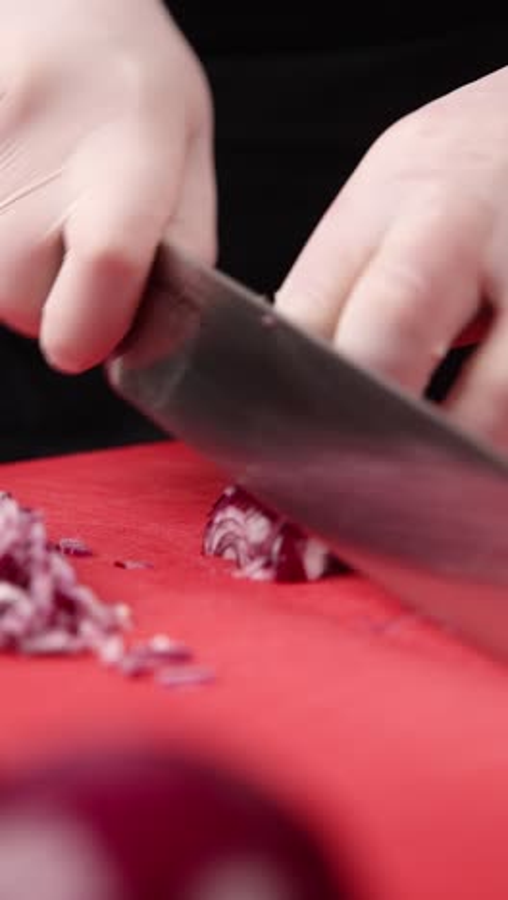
> Which is nearer to the camera, would you say: the red onion slice @ (264,541) or the surface at (239,733)?
The closer one is the surface at (239,733).
> How far is the surface at (410,233) located from the red onion slice @ (264,541) in cm?
9.1cm or so.
> is the surface at (410,233) more distant from the lens than the surface at (106,493)
Write 1 for yes and 0 for no.
0
